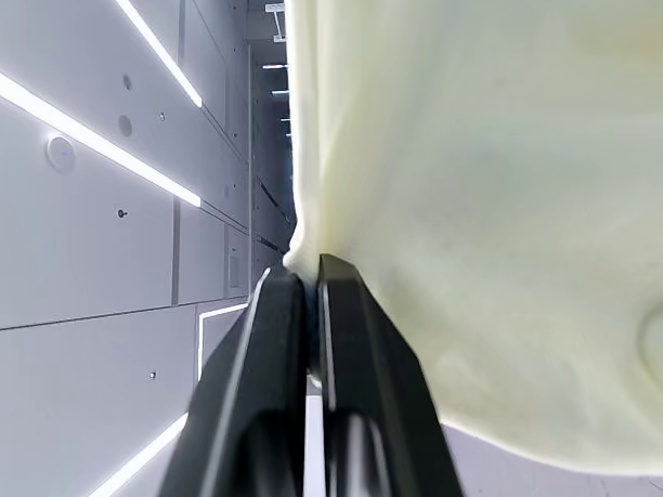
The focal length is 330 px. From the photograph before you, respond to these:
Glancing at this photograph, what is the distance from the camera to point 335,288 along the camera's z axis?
0.07m

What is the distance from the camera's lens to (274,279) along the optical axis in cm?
7.6

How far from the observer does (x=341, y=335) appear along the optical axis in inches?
2.48

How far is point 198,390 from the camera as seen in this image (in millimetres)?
60

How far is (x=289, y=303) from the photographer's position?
0.07 m

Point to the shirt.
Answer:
(509,201)

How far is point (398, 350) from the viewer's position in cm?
6.2
